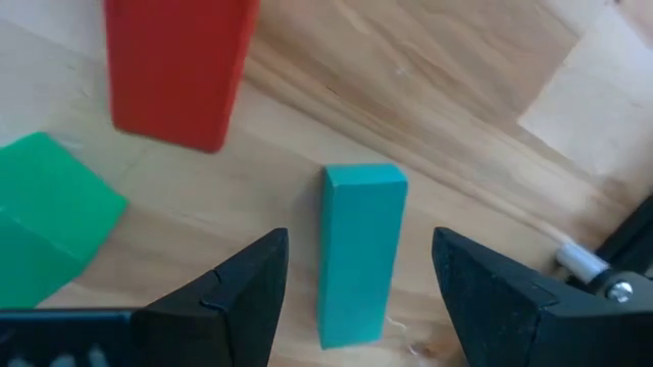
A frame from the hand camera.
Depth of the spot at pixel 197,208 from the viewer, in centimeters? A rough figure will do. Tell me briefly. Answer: Depth: 11 cm.
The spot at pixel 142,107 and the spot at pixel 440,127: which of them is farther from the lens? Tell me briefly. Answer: The spot at pixel 440,127 is further away.
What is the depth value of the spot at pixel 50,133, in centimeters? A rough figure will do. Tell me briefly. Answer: Looks like 9 cm.
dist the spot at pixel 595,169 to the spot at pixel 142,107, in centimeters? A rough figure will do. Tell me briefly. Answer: About 17 cm apart.
